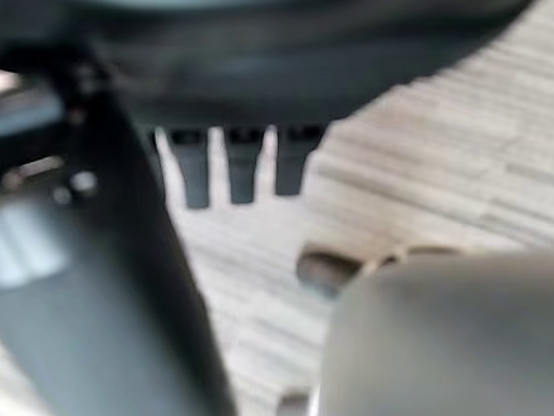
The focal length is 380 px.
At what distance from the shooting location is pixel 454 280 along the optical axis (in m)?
0.17

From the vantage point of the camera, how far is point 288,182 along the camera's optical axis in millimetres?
173

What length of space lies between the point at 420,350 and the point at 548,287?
51 mm

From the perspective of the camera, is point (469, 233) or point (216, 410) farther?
point (469, 233)

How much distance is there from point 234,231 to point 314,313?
0.600ft

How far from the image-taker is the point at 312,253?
1.980 ft

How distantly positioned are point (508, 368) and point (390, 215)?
481 millimetres

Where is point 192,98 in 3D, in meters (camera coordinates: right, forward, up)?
(-0.017, 0.074, 0.022)

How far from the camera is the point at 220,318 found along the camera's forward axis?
2.017 feet

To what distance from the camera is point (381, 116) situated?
610mm

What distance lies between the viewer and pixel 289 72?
0.213 feet

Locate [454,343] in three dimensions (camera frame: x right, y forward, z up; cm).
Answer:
(6.3, 14.2, -4.9)

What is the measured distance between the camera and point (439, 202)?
593 mm

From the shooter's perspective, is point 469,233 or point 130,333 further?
point 469,233

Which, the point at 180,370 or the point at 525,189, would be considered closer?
the point at 180,370

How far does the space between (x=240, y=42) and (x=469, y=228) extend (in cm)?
60.4

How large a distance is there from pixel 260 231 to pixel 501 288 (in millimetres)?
480

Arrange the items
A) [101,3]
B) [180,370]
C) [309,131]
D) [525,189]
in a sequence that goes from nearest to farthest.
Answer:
[101,3]
[180,370]
[309,131]
[525,189]

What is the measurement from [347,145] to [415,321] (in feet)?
1.58

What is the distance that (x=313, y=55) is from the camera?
0.198 feet

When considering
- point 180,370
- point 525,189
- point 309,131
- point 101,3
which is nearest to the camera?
point 101,3

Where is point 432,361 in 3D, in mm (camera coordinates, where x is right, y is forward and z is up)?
(55, 142, -55)

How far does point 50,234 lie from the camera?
0.05m
